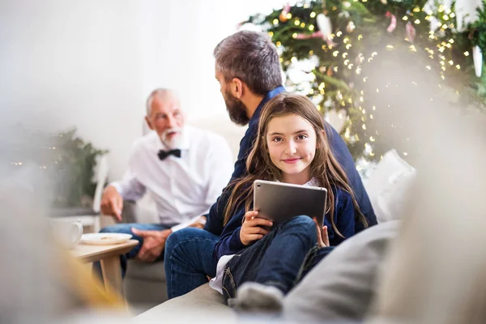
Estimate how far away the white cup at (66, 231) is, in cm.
127.1
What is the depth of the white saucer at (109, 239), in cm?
144.2
